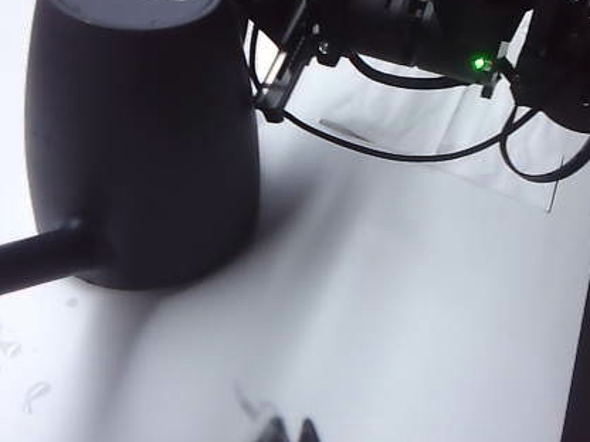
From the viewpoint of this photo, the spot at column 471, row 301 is 42cm away.
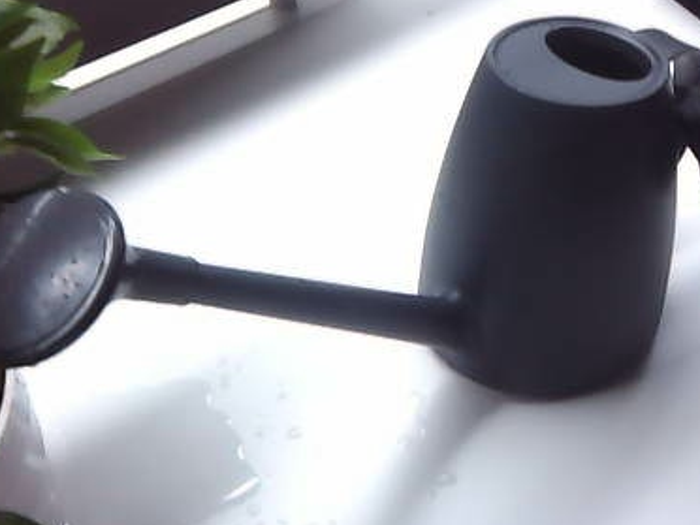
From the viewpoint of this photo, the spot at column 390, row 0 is 73cm away.
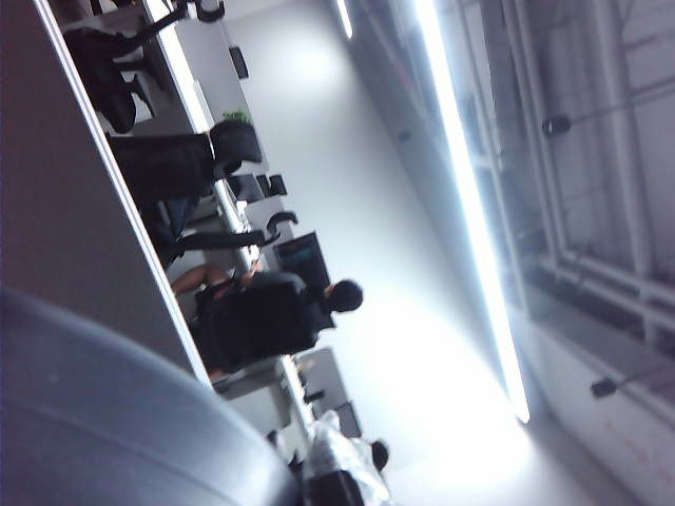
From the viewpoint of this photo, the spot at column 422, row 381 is 466cm away.
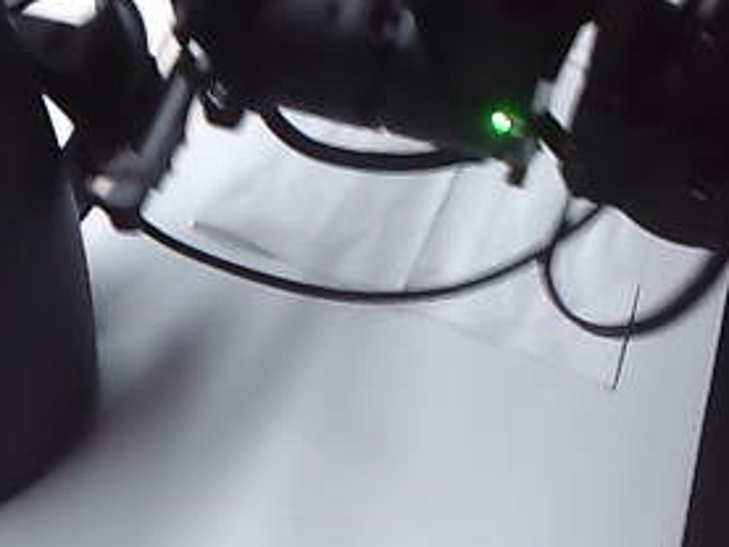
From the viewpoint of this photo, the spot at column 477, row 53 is 36cm away.
